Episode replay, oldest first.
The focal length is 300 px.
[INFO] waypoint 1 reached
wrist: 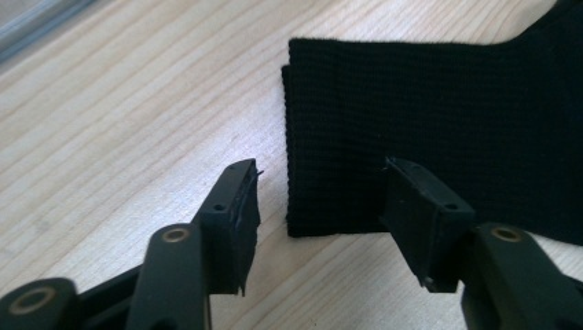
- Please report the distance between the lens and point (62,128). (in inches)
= 5.0
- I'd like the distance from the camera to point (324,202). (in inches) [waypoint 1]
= 4.6
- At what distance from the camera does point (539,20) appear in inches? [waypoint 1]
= 5.4
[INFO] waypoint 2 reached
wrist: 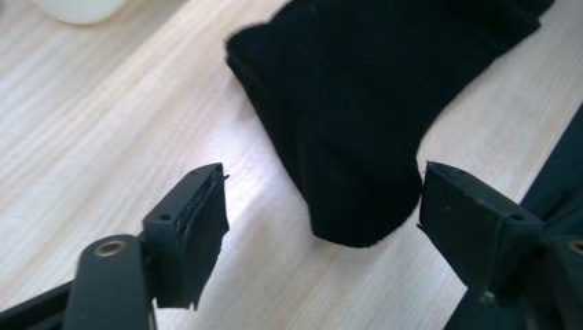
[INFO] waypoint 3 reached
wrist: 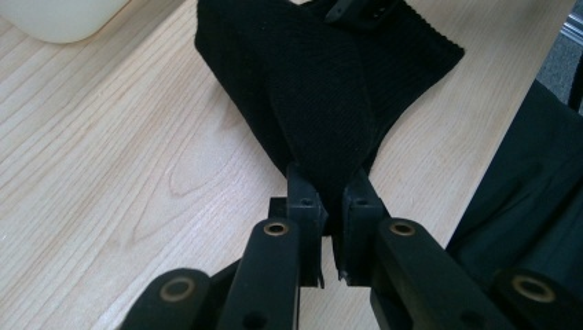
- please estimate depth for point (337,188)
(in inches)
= 3.5
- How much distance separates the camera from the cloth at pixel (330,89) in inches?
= 3.9
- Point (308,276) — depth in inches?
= 3.0
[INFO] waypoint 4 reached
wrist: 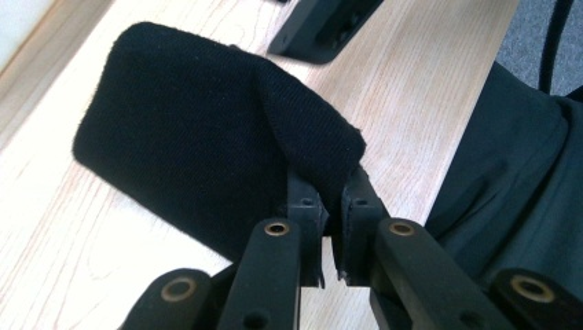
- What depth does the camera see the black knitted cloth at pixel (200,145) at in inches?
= 3.8
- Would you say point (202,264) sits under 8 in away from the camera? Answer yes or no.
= yes
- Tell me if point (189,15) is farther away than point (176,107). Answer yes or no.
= yes
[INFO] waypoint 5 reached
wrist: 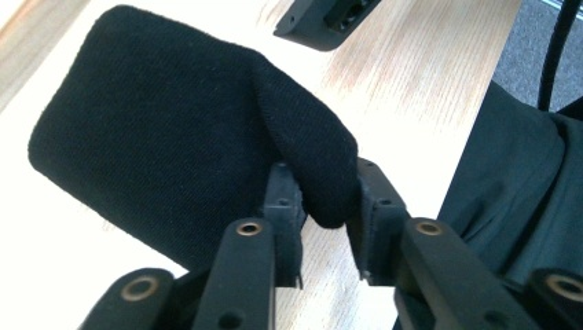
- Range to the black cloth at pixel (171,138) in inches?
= 3.5
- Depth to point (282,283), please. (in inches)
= 3.1
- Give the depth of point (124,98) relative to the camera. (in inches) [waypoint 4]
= 3.6
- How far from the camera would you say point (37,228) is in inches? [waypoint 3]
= 5.5
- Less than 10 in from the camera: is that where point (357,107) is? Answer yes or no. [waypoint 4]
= yes
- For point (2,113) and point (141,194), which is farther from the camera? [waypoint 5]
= point (2,113)
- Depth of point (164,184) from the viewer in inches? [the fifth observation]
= 3.5
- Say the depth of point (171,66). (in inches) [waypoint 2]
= 6.1
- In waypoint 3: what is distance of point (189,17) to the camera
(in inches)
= 6.8
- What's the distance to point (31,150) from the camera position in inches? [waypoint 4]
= 5.7
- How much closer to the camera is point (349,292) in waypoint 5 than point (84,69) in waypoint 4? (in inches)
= 0.9
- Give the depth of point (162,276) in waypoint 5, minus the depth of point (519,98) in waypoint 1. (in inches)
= -2.8
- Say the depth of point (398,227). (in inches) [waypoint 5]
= 3.0
